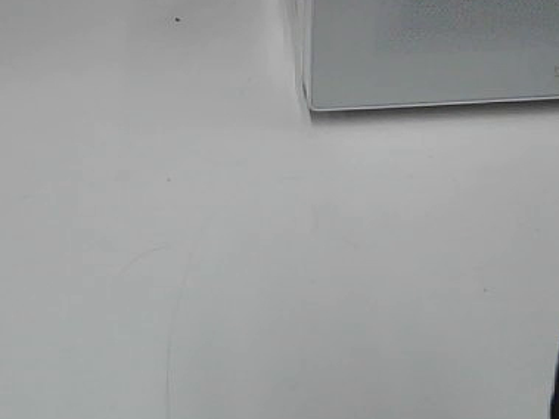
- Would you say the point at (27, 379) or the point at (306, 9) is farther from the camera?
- the point at (306, 9)
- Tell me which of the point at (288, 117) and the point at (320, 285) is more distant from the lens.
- the point at (288, 117)
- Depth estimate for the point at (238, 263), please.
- 45.8 cm
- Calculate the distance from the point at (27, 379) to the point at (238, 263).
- 14.1 cm
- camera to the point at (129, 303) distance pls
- 43.8 cm
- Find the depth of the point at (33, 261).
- 46.2 cm
